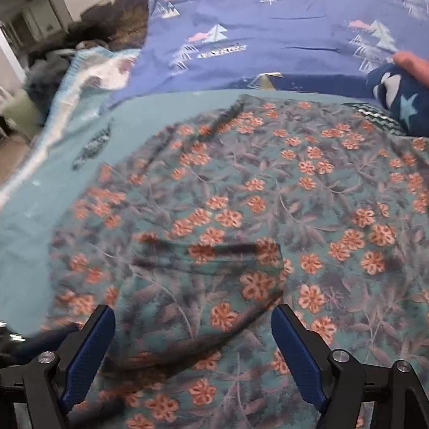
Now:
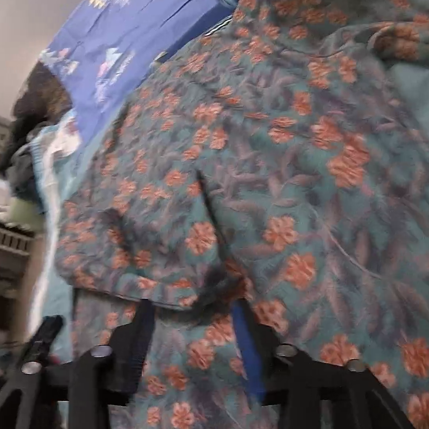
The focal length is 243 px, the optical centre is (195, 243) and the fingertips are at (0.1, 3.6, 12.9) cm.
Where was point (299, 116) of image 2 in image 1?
out of view
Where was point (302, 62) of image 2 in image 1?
out of view
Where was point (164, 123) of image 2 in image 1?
[301, 176]
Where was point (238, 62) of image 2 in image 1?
[398, 186]
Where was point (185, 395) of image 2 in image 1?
out of view
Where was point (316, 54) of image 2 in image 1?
out of view
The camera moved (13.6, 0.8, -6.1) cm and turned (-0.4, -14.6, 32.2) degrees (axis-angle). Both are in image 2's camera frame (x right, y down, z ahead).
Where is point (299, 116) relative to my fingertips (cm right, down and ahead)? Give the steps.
Same point in image 1: out of view, so can't triangulate
Depth ≈ 12.0 cm
Right of the camera ≈ 6.1 cm
Down from the camera ≈ -7.5 cm
Offset = (right, down, depth) - fingertips = (6.1, -7.5, 12.0) - (0.1, 3.6, 12.9) = (6.0, -11.1, -0.9) cm
Between the fingers? no
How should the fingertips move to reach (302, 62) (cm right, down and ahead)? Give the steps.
Same point in image 1: out of view, so can't triangulate
Depth ≈ 12.8 cm
Right of the camera ≈ 7.8 cm
Down from the camera ≈ -13.3 cm
Offset = (right, down, depth) - fingertips = (7.8, -13.3, 12.8) - (0.1, 3.6, 12.9) = (7.7, -16.9, -0.1) cm
Between the fingers? no
